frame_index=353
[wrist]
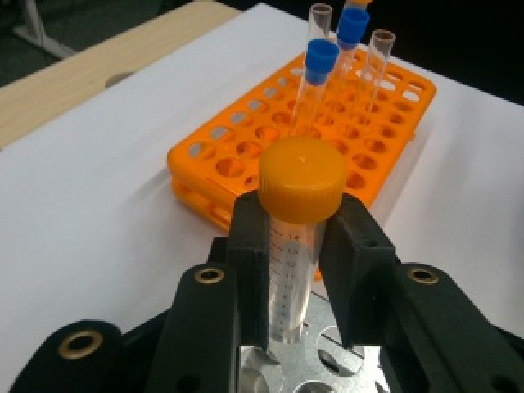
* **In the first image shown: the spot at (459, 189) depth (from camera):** 31.5 cm
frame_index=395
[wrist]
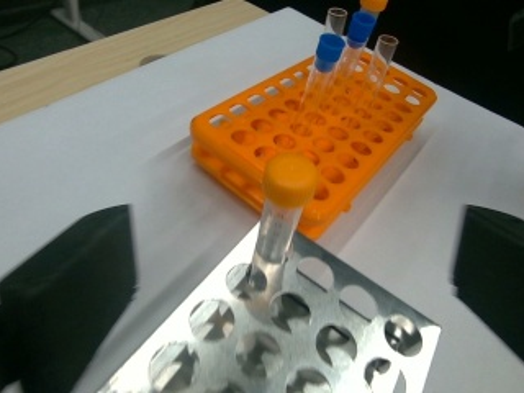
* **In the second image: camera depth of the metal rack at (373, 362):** 15.1 cm
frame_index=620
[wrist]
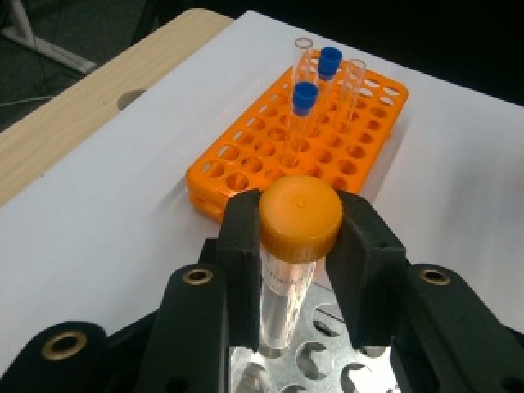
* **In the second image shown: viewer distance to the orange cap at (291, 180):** 13.2 cm
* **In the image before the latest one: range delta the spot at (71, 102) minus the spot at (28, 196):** 6.9 cm
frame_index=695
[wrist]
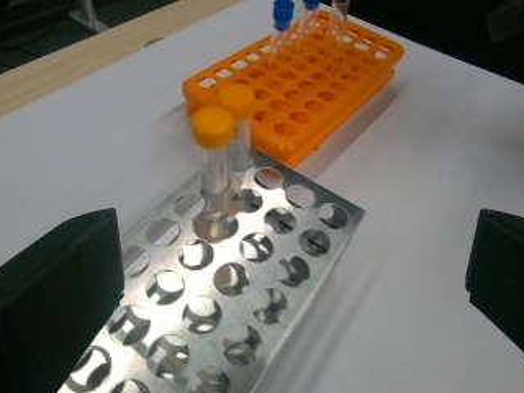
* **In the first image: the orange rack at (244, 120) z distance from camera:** 25.8 cm
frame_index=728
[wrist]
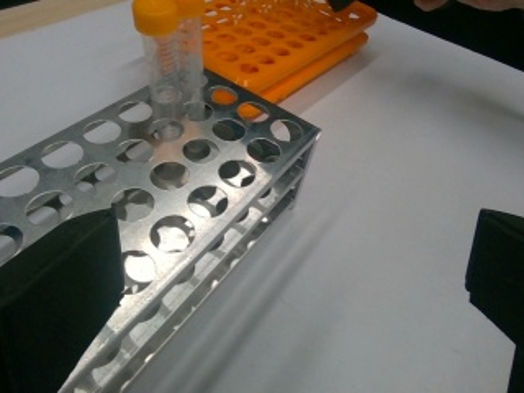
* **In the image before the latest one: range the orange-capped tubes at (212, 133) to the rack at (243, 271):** 7.3 cm
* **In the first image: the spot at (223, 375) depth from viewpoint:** 4.8 cm
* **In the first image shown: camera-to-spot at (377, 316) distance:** 7.7 cm
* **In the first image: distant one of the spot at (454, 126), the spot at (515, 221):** the spot at (454, 126)
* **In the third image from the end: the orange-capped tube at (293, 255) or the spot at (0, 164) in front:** the orange-capped tube at (293, 255)
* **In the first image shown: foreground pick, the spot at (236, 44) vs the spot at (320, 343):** the spot at (320, 343)
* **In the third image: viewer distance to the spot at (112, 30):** 168.1 cm
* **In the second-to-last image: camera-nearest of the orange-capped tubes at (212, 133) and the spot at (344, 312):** the orange-capped tubes at (212, 133)
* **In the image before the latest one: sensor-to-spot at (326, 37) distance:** 40.5 cm
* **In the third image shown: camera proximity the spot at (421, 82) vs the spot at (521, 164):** the spot at (521, 164)
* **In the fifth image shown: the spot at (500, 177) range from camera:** 32.7 cm
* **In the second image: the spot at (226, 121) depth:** 27.2 cm
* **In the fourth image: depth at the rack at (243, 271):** 18.7 cm
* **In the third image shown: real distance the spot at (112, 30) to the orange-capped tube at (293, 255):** 192.2 cm
